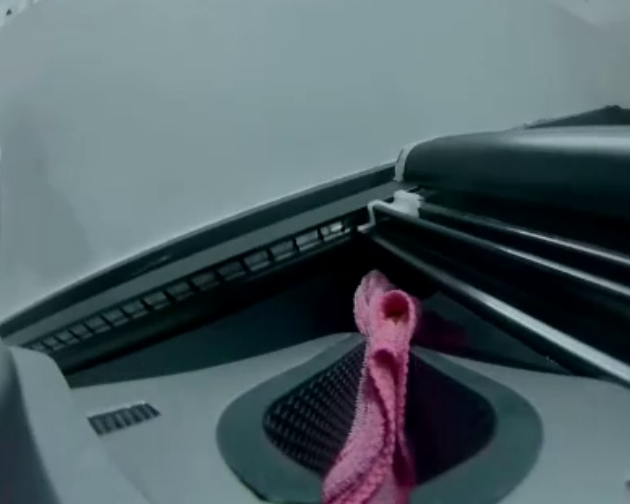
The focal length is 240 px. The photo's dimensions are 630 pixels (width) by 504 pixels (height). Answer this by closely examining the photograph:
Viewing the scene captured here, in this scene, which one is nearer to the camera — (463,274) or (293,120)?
(463,274)

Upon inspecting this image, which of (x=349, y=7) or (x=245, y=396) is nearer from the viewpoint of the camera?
(x=245, y=396)

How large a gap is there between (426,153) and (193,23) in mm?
242

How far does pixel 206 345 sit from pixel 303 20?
11.20 inches

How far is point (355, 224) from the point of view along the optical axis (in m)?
0.140

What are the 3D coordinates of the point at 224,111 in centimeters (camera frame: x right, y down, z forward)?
(-8.5, -11.9, 19.8)

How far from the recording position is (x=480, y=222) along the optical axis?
0.098 m

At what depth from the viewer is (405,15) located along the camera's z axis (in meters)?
0.193

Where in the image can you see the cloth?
(366,488)

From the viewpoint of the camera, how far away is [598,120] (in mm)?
286

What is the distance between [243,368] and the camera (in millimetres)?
81

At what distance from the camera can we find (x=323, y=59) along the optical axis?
0.649 ft

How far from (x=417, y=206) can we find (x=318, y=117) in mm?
144

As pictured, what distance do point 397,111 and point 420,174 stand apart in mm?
132

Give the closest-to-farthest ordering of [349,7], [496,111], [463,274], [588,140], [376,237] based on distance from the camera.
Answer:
1. [588,140]
2. [463,274]
3. [376,237]
4. [349,7]
5. [496,111]

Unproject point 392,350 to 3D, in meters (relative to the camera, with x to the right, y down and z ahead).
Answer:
(0.031, 0.043, 0.097)

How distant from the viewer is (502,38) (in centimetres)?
21.5

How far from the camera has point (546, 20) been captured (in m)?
0.213
